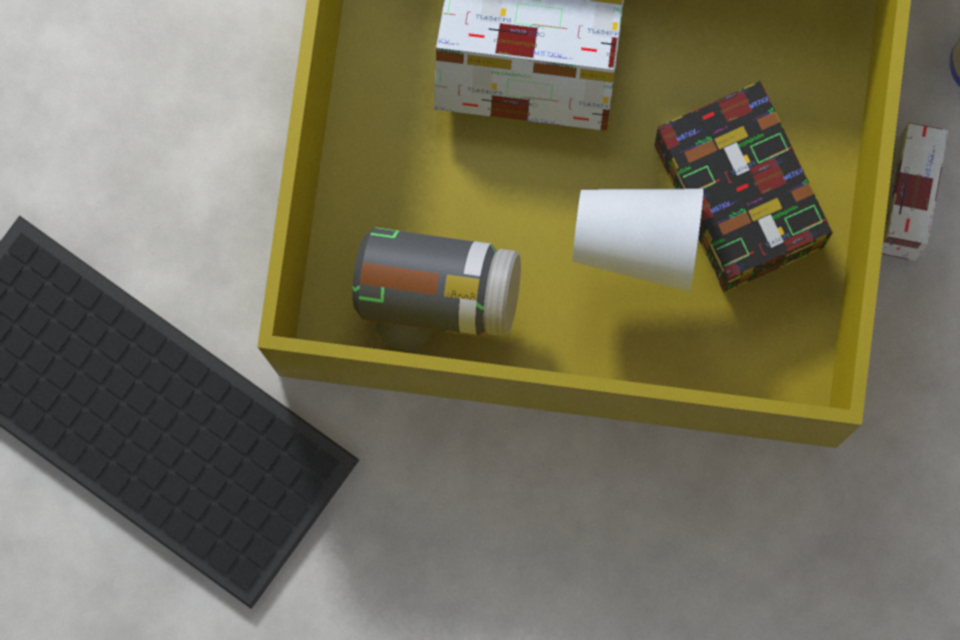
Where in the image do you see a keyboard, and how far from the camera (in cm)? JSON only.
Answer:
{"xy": [155, 420], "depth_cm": 214.7}

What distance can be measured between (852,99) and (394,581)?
1.564ft

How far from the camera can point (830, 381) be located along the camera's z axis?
84.87 inches

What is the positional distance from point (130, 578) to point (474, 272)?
0.336 meters

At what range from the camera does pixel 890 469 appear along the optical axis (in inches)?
84.64

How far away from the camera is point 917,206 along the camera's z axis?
2.100 metres

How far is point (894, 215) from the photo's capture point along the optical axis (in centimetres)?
210.0

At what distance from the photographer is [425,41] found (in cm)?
219.4

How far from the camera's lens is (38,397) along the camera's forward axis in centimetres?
215.1

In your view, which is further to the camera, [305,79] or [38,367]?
[38,367]

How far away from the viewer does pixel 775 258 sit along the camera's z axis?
2.099 m

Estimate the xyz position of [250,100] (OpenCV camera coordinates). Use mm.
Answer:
(-166, -159, 2194)

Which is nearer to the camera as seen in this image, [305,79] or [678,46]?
[305,79]

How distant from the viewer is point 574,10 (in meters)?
2.119

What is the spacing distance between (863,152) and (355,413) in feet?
1.327

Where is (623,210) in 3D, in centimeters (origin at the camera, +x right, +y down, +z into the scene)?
(9.7, -7.4, 205.5)

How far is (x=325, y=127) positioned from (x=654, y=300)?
0.878 ft
